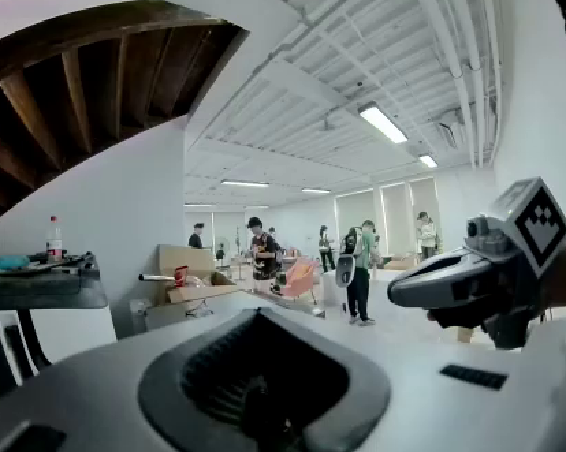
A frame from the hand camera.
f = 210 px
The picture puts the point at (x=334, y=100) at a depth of 6.2 ft.
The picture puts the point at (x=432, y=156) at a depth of 12.8 ft.
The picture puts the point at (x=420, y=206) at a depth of 16.8 ft.
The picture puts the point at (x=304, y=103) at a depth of 7.1 ft.
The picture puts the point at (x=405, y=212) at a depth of 17.6 ft.
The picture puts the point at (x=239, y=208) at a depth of 17.6 ft.
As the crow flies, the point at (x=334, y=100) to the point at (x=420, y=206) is 15.0 ft.
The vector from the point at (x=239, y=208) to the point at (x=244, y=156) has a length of 7.4 ft.
